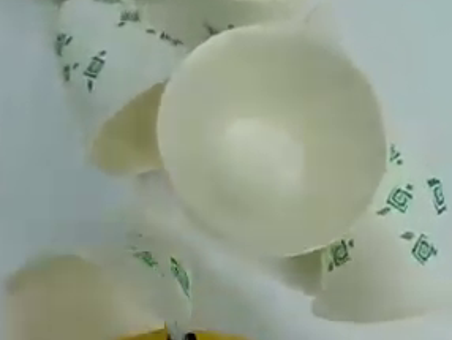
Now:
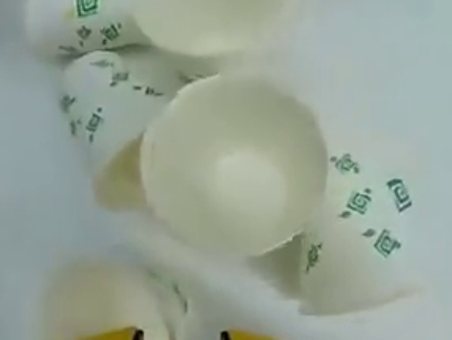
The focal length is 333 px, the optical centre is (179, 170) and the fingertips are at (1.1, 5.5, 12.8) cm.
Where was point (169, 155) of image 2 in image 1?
[194, 109]
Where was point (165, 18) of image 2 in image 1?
out of view
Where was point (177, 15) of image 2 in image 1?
out of view
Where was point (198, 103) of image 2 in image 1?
[237, 52]
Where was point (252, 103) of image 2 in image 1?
[299, 63]
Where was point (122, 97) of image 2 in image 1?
[131, 40]
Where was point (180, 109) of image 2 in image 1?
[216, 56]
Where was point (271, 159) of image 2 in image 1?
[315, 133]
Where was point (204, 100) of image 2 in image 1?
[244, 50]
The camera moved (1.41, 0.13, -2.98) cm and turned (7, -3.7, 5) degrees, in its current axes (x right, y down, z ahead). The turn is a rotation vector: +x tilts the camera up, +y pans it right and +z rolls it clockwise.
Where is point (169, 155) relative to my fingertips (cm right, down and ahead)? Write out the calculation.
In image 1: (194, 109)
Lens distortion: small
Corrected for the turn = (194, 109) rotated by (-7, 3.7, -5) degrees = (212, 148)
Disparity in x = 212 - 169 = 43 px
Pixels from centre = 212 - 179 = 33 px
Depth = (focal length * move right - pixels from centre * move ahead) / disparity = (333 * 1.41 - 33 * (-2.98)) / 43 = (469.53 - (-98.34)) / 43 = 567.87 / 43 = 13.2 cm
Right of the camera = (x - centre x) * depth / focal length = (169 - 179) * 13.2 / 333 = -0.4 cm
Down from the camera = (y - centre y) * depth / focal length = (155 - 170) * 13.2 / 333 = -0.6 cm
Offset = (right, down, depth) - fingertips = (-0.4, -0.6, 13.2) - (1.1, 5.5, 12.8) = (-1.5, -6.1, 0.4) cm
If I closed now, would that point be between the fingertips? no
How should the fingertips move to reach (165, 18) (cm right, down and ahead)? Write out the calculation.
In image 1: out of view, so can't triangulate
Estimated depth ≈ 14.8 cm
Right of the camera ≈ -0.7 cm
Down from the camera ≈ -7.3 cm
Offset = (right, down, depth) - fingertips = (-0.7, -7.3, 14.8) - (1.1, 5.5, 12.8) = (-1.8, -12.8, 2.0) cm
If I closed now, would that point be between the fingertips? no
